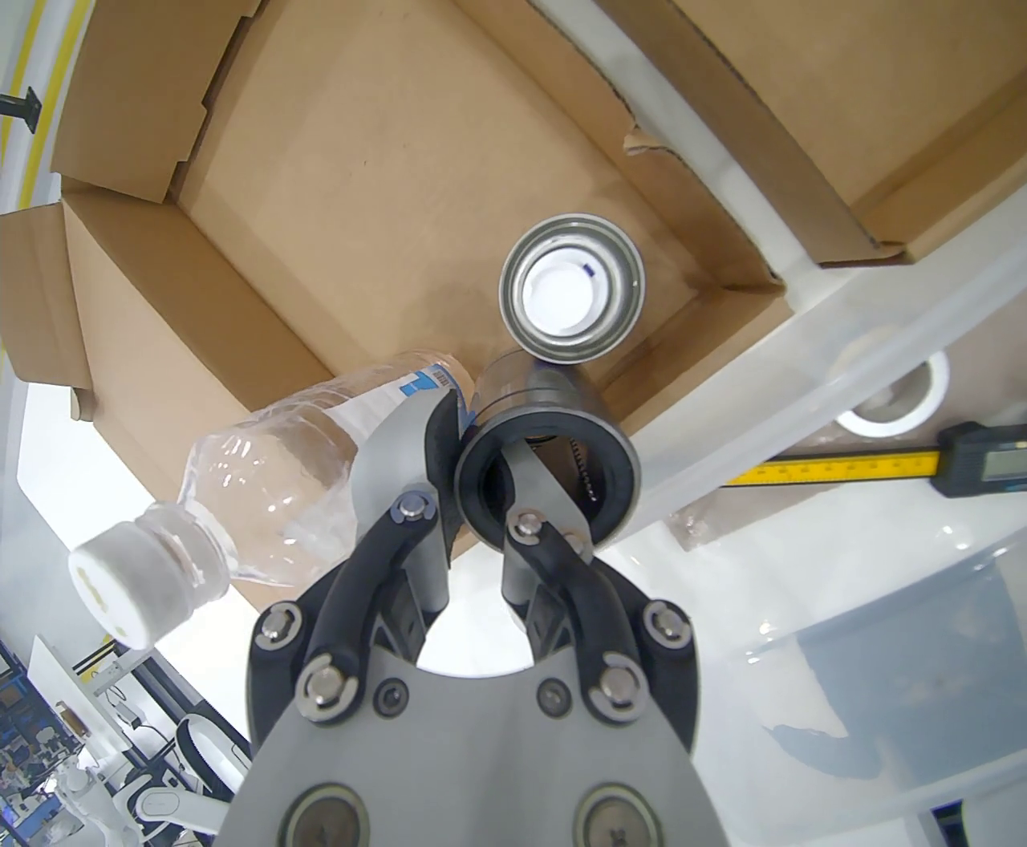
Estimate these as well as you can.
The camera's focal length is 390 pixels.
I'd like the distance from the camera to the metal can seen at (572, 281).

100 millimetres

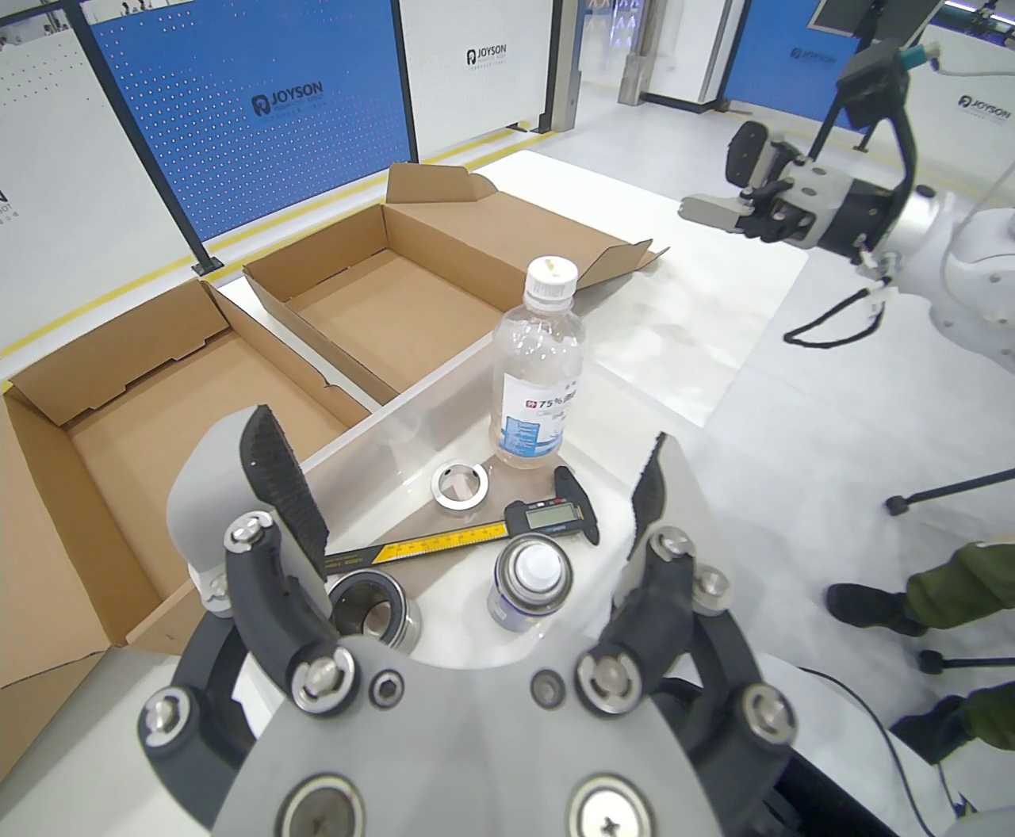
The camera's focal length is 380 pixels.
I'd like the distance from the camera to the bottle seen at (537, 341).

240 millimetres

